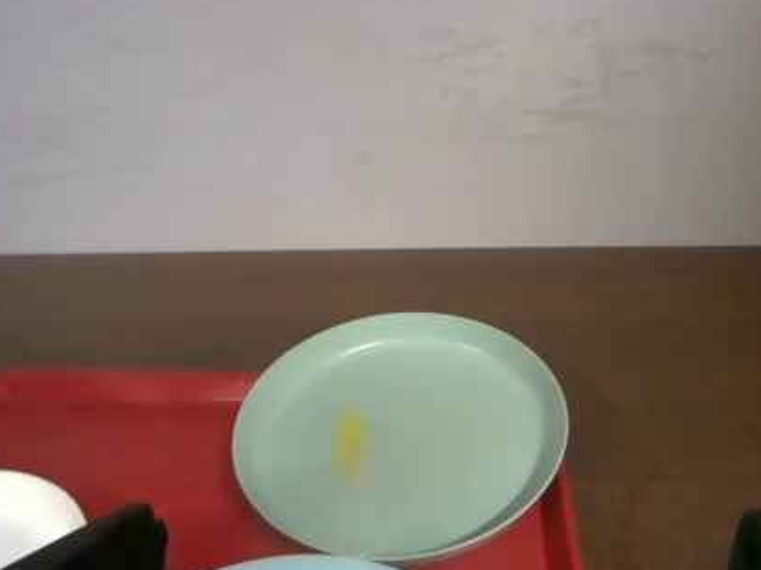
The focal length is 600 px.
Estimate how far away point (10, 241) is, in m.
0.63
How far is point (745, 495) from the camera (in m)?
0.32
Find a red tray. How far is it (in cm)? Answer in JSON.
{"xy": [120, 433], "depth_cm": 37.2}
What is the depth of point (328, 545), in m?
0.29
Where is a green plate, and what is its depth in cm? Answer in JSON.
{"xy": [401, 436], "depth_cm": 34.9}
